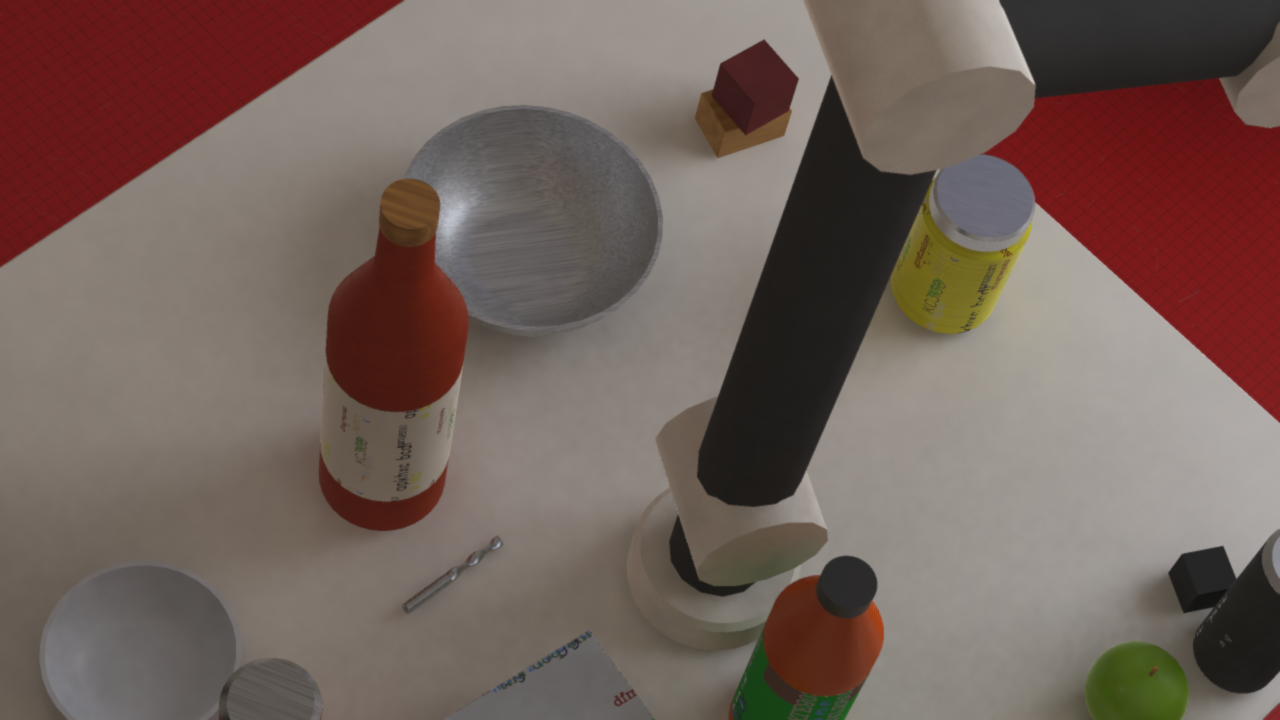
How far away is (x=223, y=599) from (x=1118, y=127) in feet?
5.244

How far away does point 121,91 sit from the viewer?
2.699 metres

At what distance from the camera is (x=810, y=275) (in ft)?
4.023

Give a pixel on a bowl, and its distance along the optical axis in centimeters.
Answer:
[140,645], 149.9 centimeters

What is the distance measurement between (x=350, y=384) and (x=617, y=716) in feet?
0.762

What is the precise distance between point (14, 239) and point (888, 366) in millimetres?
1222

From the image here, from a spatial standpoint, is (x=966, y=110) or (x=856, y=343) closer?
(x=966, y=110)

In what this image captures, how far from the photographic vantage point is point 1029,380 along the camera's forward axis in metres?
1.669

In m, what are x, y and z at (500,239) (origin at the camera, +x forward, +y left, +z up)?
(1.664, 0.088, 0.076)

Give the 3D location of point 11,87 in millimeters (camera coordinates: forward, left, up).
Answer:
(2684, 641, 278)

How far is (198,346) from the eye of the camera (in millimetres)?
1603

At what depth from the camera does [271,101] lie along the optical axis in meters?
1.697

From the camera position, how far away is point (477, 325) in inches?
64.40

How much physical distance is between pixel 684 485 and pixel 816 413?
0.136 meters

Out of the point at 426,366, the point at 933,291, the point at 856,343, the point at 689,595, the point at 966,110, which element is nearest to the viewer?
the point at 966,110

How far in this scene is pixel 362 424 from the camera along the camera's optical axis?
4.751 feet

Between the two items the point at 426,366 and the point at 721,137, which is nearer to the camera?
the point at 426,366

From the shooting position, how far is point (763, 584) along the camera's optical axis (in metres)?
1.536
